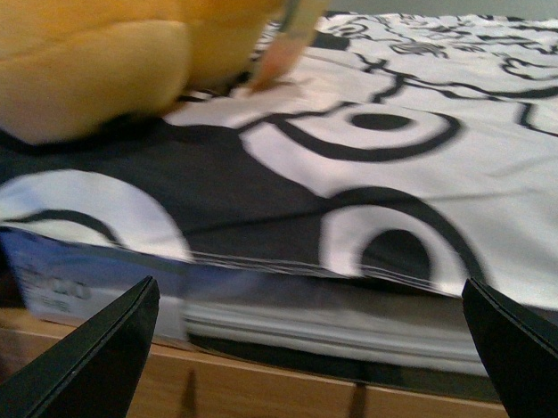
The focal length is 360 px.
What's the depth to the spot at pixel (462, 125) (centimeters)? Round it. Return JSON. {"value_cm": 21}
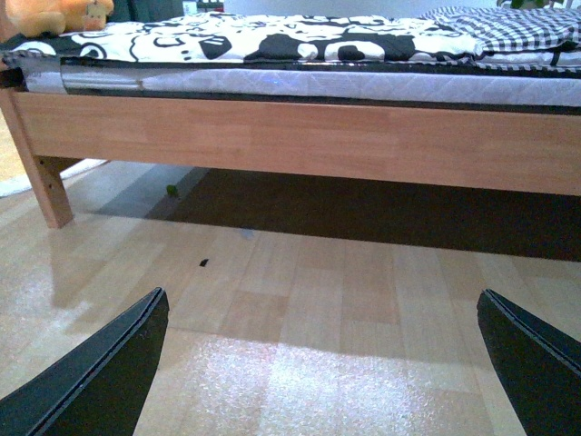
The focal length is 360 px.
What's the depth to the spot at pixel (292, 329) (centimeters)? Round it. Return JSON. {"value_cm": 80}
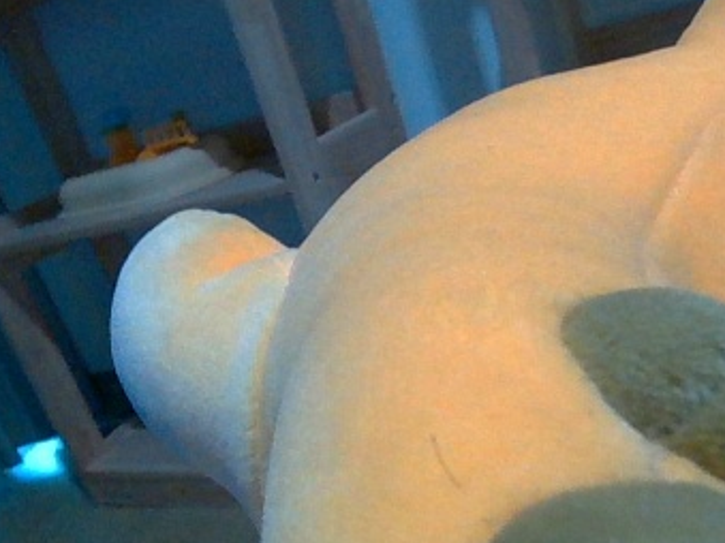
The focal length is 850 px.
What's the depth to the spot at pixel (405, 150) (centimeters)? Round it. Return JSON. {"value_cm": 13}
